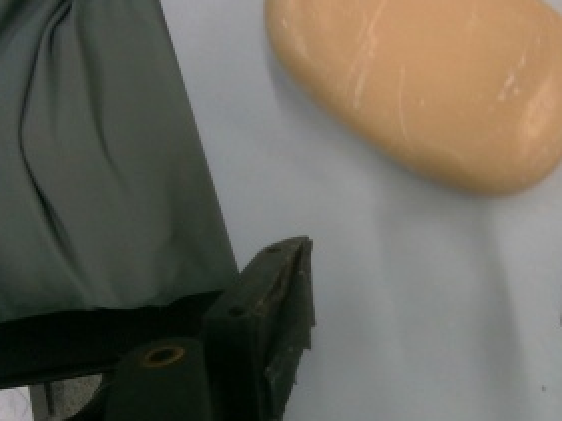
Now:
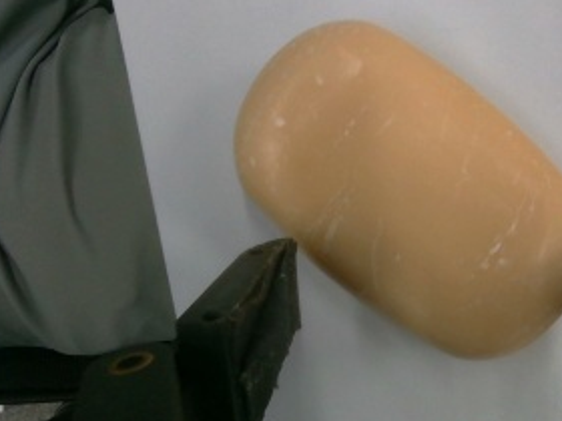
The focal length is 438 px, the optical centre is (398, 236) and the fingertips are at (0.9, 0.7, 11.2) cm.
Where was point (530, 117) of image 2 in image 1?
out of view
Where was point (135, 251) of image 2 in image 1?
[166, 179]
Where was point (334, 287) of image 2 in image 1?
[361, 151]
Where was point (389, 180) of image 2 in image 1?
[408, 28]
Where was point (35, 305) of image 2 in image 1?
[77, 258]
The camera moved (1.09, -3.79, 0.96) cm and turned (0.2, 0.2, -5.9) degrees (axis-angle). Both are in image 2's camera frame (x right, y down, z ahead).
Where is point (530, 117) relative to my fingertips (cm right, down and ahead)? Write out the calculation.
In image 1: out of view, so can't triangulate
Estimated depth: about 12.0 cm
Right of the camera = (x - centre x) * depth / focal length = (530 - 398) * 12.0 / 438 = 3.6 cm
Down from the camera = (y - centre y) * depth / focal length = (117 - 236) * 12.0 / 438 = -3.3 cm
From the fingertips = (right, down, depth) - fingertips = (3.6, -3.3, 12.0) - (0.9, 0.7, 11.2) = (2.7, -4.0, 0.8) cm
Between the fingers? no
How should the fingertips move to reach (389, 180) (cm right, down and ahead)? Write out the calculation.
In image 1: (408, 28)
Lens distortion: small
With the camera's turn undone = (408, 28) rotated by (-0.2, -0.2, 5.9) degrees = (428, 32)
Shift in y = 32 - 180 = -148 px
Pixels from centre = 32 - 236 = -204 px
Depth = (focal length * move down - pixels from centre * move ahead) / shift = (438 * (-3.79) - (-204) * 0.96) / (-148) = (-1660.02 - (-195.84)) / (-148) = -1464.18 / (-148) = 9.9 cm
Right of the camera = (x - centre x) * depth / focal length = (389 - 398) * 9.9 / 438 = -0.2 cm
Down from the camera = (y - centre y) * depth / focal length = (180 - 236) * 9.9 / 438 = -1.3 cm
From the fingertips = (right, down, depth) - fingertips = (-0.2, -1.3, 9.9) - (0.9, 0.7, 11.2) = (-1.1, -2.0, -1.3) cm
Between the fingers? no
